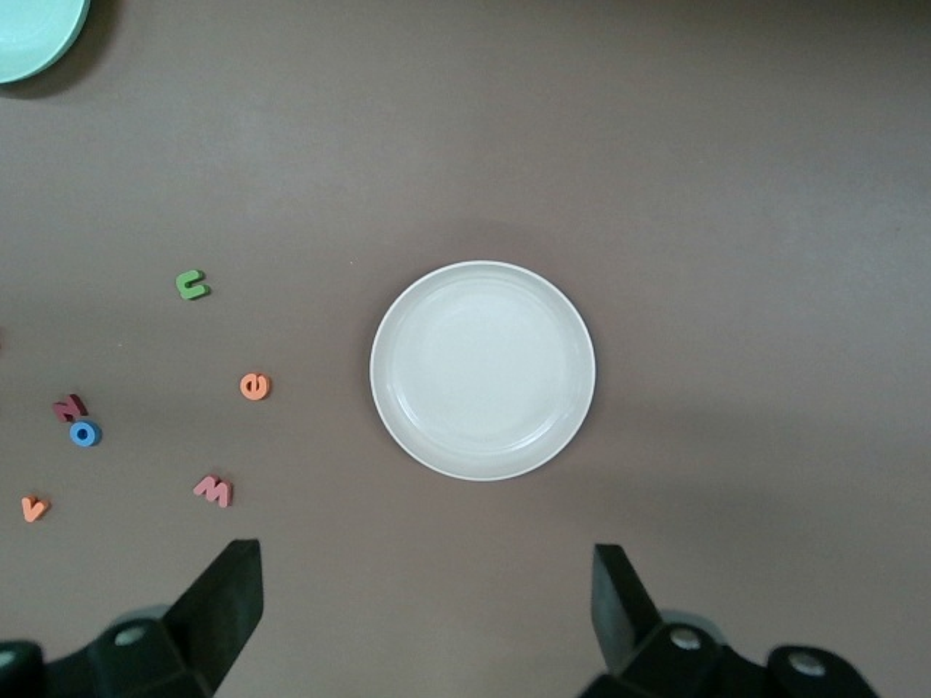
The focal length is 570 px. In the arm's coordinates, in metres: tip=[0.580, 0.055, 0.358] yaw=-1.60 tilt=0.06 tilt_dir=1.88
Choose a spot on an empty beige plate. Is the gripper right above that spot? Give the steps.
Empty beige plate: at (483, 368)
Where the gripper would land: (476, 363)
Offset right in the image ≈ 0.007 m
Offset up in the image ≈ -0.005 m
Image right, in the arm's axes = (cos(yaw), sin(yaw)) = (cos(-1.60), sin(-1.60)) = (-0.029, -1.000)
Image up, in the arm's axes = (-sin(yaw), cos(yaw)) = (1.000, -0.029)
Move = offset right × image right + offset up × image up = 0.007 × (-0.029, -1.000) + (-0.005) × (1.000, -0.029) = (-0.005, -0.007) m
Target = tip + move = (0.580, 0.055) + (-0.005, -0.007) = (0.575, 0.048) m
Distance to move = √((-0.005)² + (-0.007)²) = 0.009 m
Lined up (within 0.02 m)? 0.009 < 0.02, so yes
